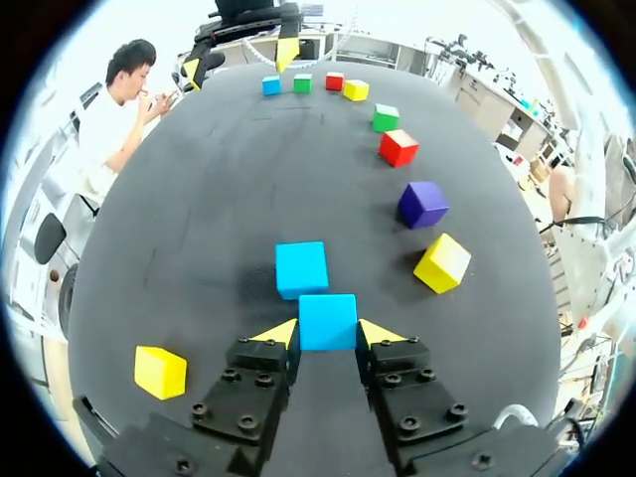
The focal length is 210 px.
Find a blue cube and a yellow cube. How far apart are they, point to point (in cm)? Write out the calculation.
Blue cube: at (328, 317), depth ≈ 10.4 cm
Yellow cube: at (442, 265), depth ≈ 13.3 cm
Difference across the image ≈ 8.5 cm
Depth difference = 13.3 - 10.4 = 2.9 cm
Straight-line distance = √(difference across the image² + depth difference²) = √(8.5² + 2.9²) = 9.0 cm
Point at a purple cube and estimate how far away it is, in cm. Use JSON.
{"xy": [422, 204], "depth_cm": 15.8}
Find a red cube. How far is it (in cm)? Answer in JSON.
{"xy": [398, 148], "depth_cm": 19.6}
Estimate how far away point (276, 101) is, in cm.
28.5
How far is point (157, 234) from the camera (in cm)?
16.3
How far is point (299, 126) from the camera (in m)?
0.247
